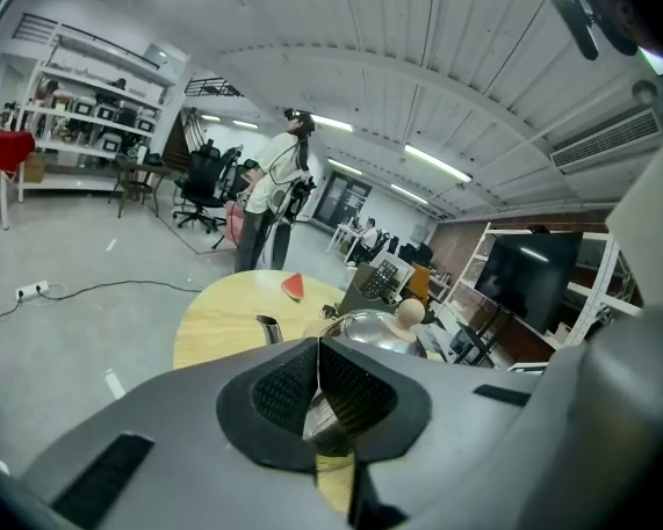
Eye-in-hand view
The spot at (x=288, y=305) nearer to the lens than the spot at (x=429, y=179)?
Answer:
yes
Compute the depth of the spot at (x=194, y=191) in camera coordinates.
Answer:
6.1 feet
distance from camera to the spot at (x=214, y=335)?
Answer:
0.8 feet
